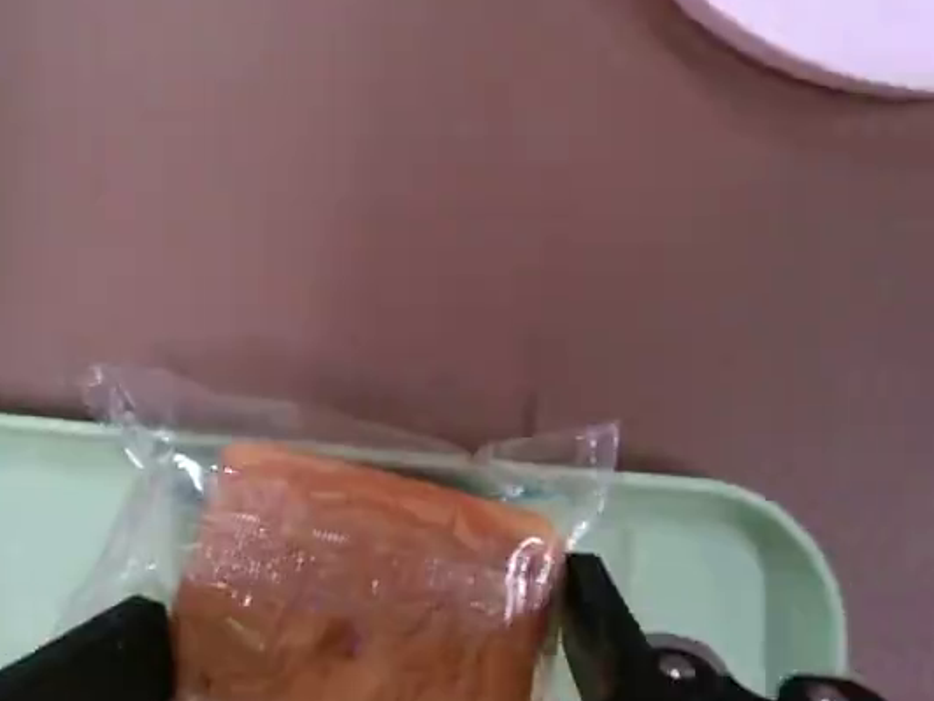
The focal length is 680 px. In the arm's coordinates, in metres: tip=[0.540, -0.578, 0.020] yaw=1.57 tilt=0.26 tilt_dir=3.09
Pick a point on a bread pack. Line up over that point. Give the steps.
Bread pack: at (367, 615)
Spot straight below the gripper: (367, 562)
Gap right in the picture ≈ 0.002 m
Gap up in the picture ≈ -0.004 m
Picture right, in the arm's axes = (cos(yaw), sin(yaw)) = (cos(1.57), sin(1.57)) = (0.001, 1.000)
Picture up, in the arm's axes = (-sin(yaw), cos(yaw)) = (-1.000, 0.001)
Move = gap right × picture right + gap up × picture up = 0.002 × (0.001, 1.000) + (-0.004) × (-1.000, 0.001) = (0.004, 0.002) m
New position = tip + move = (0.540, -0.578) + (0.004, 0.002) = (0.544, -0.576) m
Distance to move = √(0.004² + 0.002²) = 0.004 m
Lined up before the move (within 0.02 m)? 0.004 < 0.02, so yes
